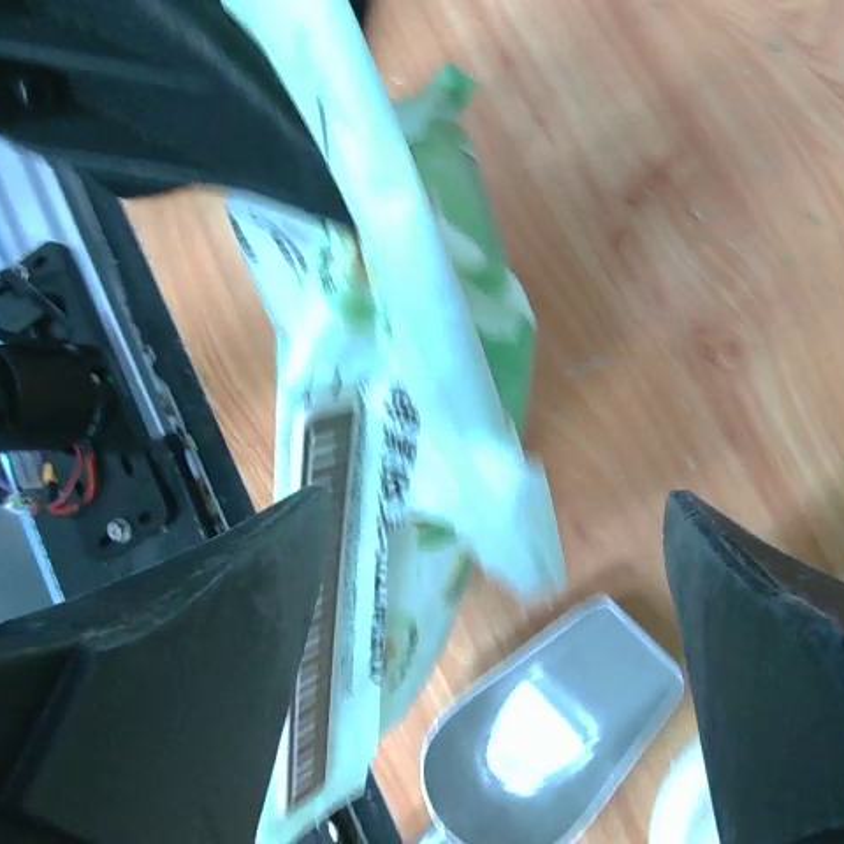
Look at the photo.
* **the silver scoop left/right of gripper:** right
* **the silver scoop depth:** 36 centimeters
